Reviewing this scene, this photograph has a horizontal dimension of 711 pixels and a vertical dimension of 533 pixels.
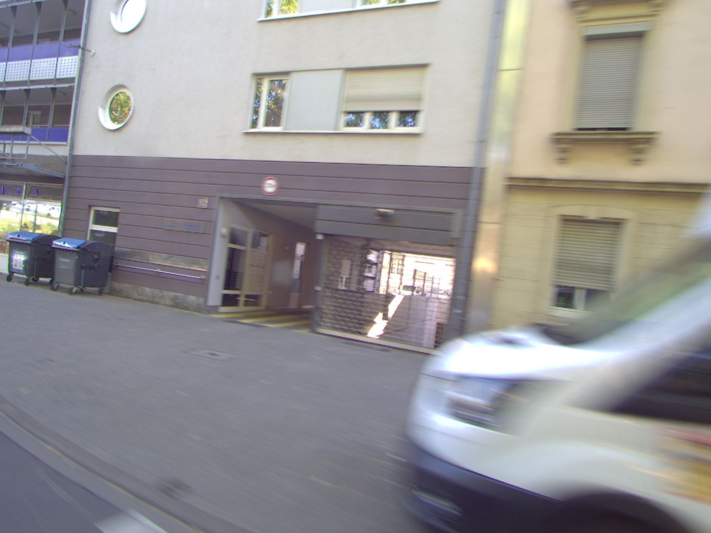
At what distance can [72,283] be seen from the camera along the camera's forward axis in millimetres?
11250

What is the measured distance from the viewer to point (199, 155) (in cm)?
1145

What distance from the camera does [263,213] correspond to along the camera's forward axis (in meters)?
13.1

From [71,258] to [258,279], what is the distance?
198 inches

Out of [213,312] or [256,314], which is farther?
[256,314]

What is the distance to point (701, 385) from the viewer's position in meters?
1.73

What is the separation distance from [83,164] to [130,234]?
2.91 m

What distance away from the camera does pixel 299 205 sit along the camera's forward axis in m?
10.7

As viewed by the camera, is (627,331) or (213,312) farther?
(213,312)

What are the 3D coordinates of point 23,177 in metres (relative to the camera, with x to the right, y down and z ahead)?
(-10.70, -2.76, 13.68)

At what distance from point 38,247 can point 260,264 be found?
613cm

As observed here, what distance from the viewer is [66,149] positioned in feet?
43.1

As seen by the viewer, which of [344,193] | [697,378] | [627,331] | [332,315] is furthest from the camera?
[332,315]

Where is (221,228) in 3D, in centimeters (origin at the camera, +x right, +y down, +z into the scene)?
(-352, -94, 1127)

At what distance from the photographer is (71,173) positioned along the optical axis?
12955 millimetres

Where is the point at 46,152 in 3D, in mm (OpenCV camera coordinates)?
(-9747, -3467, 13447)

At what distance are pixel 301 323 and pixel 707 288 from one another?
10715mm

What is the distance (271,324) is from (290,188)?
3.32 m

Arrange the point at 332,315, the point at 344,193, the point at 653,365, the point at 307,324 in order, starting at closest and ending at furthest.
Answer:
the point at 653,365 < the point at 344,193 < the point at 332,315 < the point at 307,324

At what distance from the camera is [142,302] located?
11.7 m

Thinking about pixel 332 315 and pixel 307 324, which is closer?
pixel 332 315

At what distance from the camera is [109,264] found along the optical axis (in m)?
11.9

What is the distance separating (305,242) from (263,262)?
266 centimetres
